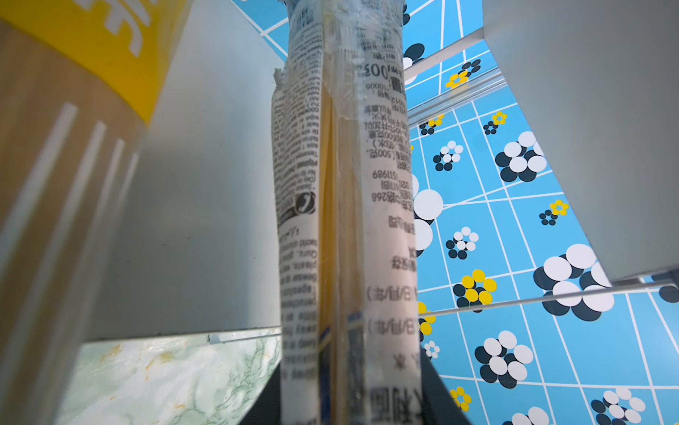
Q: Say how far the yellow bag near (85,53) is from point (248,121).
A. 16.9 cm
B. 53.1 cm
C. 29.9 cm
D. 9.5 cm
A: D
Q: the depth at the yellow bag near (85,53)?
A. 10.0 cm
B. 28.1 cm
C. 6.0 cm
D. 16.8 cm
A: C
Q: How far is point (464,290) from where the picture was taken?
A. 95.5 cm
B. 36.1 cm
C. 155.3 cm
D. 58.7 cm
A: D
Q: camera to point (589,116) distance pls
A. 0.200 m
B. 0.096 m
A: B
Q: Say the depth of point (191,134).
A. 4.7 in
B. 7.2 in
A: A
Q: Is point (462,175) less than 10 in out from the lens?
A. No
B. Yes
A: A
